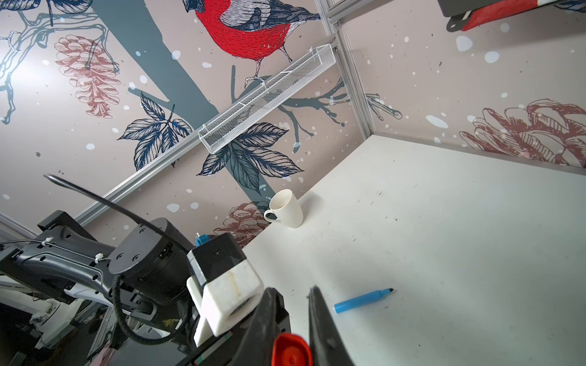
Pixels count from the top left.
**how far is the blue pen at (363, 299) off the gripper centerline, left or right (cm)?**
13.9 cm right

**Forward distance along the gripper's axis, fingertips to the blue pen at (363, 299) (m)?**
0.203 m

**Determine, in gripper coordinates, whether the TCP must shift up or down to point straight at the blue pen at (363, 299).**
down

